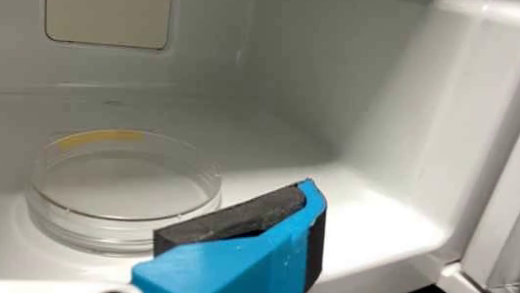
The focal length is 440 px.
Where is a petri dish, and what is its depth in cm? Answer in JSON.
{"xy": [105, 187], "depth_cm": 23.7}
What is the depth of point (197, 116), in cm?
37.1
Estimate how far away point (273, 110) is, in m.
0.392
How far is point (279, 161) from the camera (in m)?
0.315
